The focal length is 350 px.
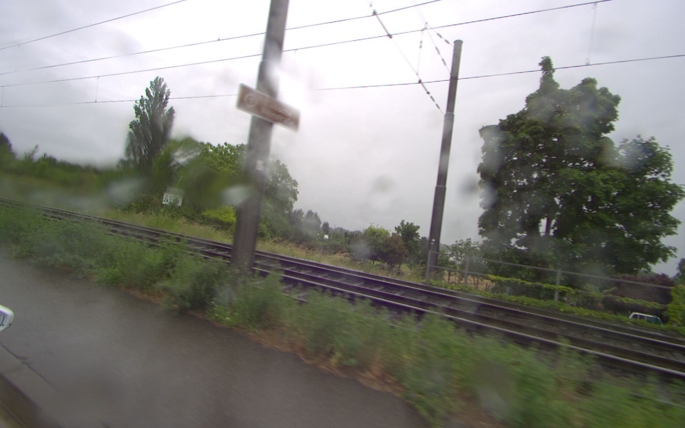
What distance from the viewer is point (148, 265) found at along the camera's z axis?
16.1 feet

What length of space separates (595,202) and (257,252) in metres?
12.2

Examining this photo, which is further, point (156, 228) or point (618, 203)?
point (156, 228)

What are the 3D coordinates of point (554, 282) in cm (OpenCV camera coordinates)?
(671, 181, 1124)

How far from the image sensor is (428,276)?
11.8 metres

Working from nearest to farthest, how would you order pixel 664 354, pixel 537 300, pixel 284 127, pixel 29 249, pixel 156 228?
1. pixel 284 127
2. pixel 29 249
3. pixel 664 354
4. pixel 537 300
5. pixel 156 228

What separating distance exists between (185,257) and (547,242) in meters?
12.2

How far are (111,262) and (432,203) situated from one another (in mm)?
10102

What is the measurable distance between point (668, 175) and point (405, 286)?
9.51 meters

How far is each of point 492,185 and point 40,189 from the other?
172ft

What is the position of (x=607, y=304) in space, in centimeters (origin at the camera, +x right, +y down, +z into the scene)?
(1952, 574, 2609)

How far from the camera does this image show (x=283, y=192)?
68399mm

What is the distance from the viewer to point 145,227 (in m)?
18.7

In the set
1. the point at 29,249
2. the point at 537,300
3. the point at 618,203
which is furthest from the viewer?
the point at 618,203

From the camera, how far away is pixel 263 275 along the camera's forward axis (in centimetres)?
894

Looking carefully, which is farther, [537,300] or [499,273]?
[499,273]

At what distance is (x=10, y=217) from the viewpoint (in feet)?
23.0

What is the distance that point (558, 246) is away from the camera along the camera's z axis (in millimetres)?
11595

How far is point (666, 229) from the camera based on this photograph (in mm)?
10501

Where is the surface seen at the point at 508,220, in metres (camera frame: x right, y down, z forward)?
(5.91, -0.10, 12.64)

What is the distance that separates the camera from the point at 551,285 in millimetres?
11271

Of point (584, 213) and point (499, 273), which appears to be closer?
point (584, 213)

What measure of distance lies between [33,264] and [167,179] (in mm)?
37806
